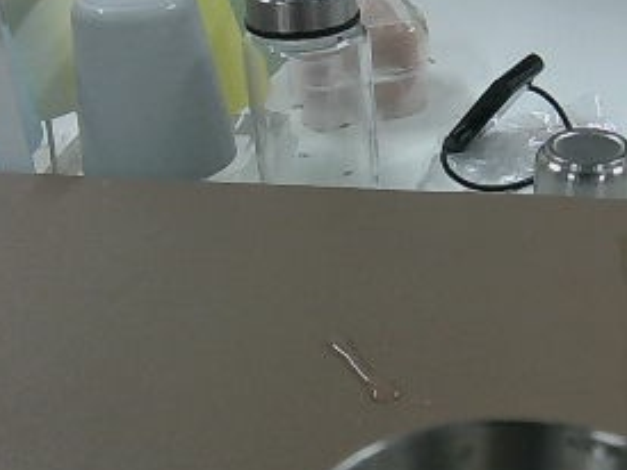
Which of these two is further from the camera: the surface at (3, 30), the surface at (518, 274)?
surface at (3, 30)
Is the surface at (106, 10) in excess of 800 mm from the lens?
no
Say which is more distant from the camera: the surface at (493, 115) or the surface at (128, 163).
surface at (493, 115)
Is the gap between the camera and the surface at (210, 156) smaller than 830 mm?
yes
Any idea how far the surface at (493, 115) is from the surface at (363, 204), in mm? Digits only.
251
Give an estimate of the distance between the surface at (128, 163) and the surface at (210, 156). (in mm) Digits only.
40
